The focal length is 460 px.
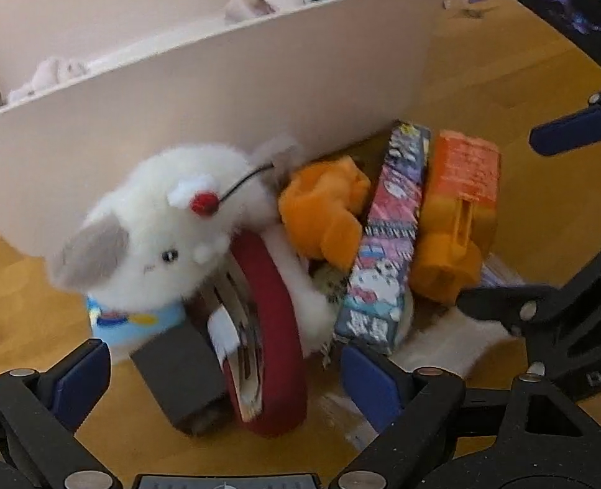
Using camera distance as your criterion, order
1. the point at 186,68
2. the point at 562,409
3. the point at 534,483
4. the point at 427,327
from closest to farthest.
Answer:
the point at 534,483 < the point at 562,409 < the point at 186,68 < the point at 427,327

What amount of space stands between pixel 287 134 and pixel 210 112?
5.5 centimetres

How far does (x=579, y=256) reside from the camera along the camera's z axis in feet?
0.824

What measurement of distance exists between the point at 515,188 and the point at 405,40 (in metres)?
0.115

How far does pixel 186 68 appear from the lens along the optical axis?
0.604 feet

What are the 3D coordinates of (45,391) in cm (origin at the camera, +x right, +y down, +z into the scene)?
(-5.6, 3.3, 8.8)

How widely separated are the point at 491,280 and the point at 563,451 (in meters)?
0.188

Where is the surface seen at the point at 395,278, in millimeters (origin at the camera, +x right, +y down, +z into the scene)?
(42, 15, 201)

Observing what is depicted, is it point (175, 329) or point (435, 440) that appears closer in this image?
point (435, 440)

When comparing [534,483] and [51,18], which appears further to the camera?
[51,18]

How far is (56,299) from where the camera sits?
9.58 inches

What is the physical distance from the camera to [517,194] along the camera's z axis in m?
0.271

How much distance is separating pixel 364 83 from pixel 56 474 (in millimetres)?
242

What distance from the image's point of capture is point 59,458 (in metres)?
0.061

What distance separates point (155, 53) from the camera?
170 mm

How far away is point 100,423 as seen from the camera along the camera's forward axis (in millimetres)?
210

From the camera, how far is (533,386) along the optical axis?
92mm

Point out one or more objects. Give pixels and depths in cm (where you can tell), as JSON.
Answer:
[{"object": "beige bin", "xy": [166, 91], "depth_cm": 18.9}, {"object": "white plush toy", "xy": [166, 228]}, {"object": "dark red ring", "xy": [278, 327]}, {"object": "dark block", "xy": [178, 371], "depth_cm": 19.1}]
